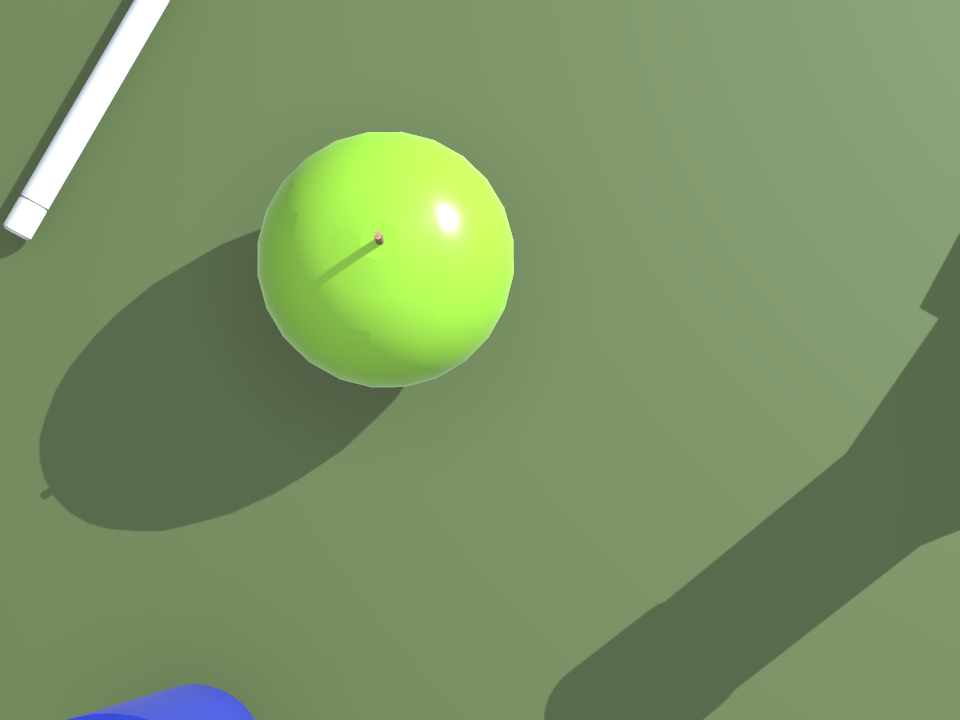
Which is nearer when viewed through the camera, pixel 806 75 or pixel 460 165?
pixel 460 165

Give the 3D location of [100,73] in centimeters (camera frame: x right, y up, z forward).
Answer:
(-12.8, 9.7, 46.3)

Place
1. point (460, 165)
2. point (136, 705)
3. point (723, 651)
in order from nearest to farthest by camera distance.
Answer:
point (136, 705) < point (460, 165) < point (723, 651)

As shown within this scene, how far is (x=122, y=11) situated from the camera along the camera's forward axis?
475 mm

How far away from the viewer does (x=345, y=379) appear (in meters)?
0.424

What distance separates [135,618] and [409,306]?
6.00 inches

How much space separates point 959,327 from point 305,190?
230 millimetres

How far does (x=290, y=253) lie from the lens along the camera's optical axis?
403 millimetres

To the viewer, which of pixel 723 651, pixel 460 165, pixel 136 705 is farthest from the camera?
pixel 723 651

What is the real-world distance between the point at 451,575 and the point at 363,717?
55mm

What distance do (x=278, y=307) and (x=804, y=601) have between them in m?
0.203

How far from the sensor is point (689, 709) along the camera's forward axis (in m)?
0.460

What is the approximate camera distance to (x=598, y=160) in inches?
18.65

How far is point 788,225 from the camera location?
473mm

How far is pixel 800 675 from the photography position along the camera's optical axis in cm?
46.1

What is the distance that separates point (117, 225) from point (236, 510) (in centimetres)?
10.6

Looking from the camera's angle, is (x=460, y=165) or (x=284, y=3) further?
(x=284, y=3)

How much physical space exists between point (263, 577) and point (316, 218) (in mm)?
132

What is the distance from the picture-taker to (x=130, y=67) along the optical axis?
0.469 metres

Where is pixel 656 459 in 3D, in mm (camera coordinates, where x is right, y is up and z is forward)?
(60, -34, 466)

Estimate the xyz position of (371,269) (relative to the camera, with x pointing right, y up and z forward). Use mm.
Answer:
(-31, 26, 395)

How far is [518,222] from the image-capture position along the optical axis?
47.2 cm
